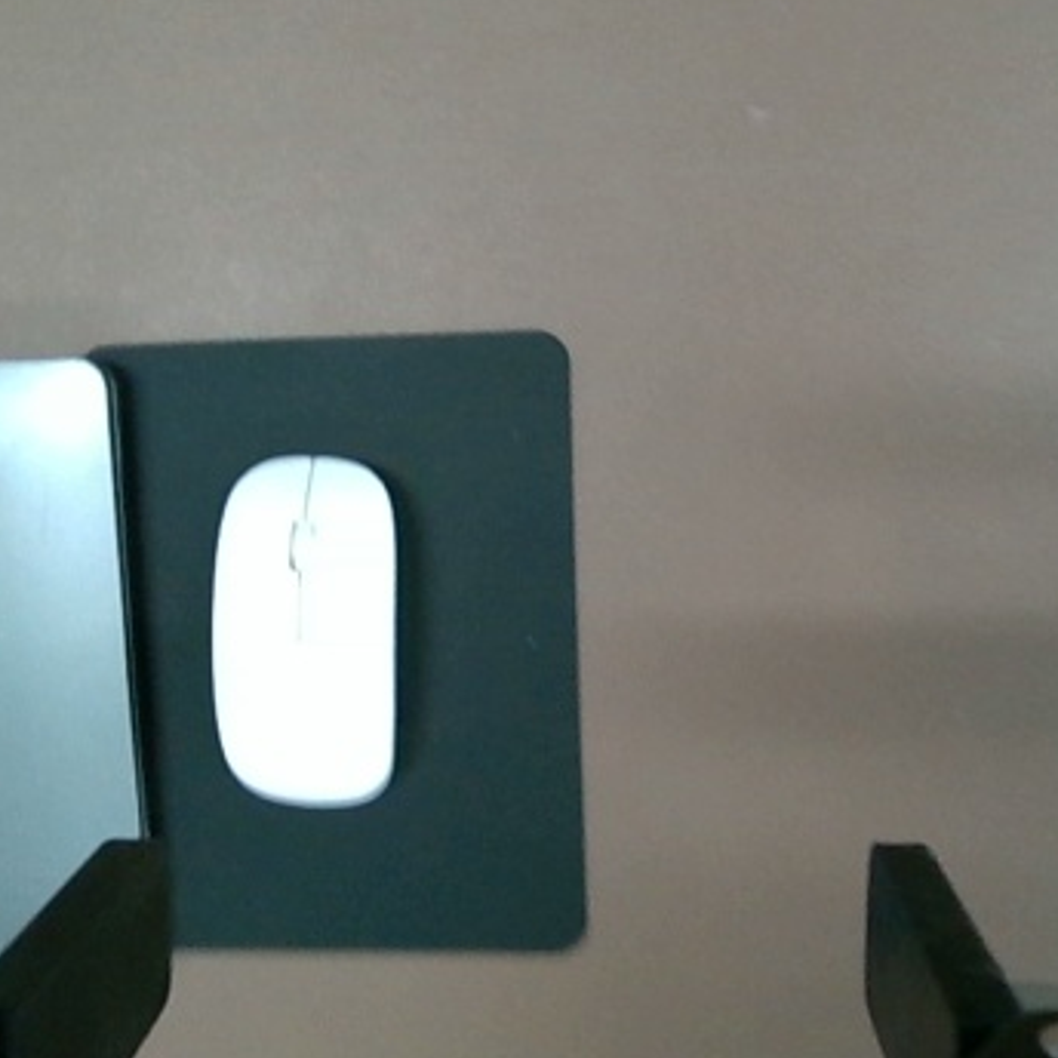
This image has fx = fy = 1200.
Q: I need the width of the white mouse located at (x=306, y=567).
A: 5.8 cm.
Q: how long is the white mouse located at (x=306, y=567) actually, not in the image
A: 11.5 cm.
